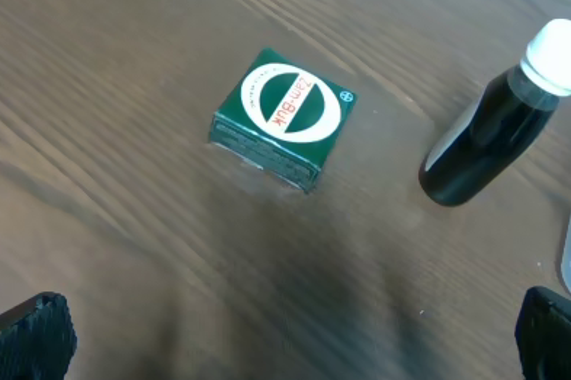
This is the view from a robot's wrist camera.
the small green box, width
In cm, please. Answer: 6.0 centimetres
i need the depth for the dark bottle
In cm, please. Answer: 23.1 centimetres
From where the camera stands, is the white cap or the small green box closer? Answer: the white cap
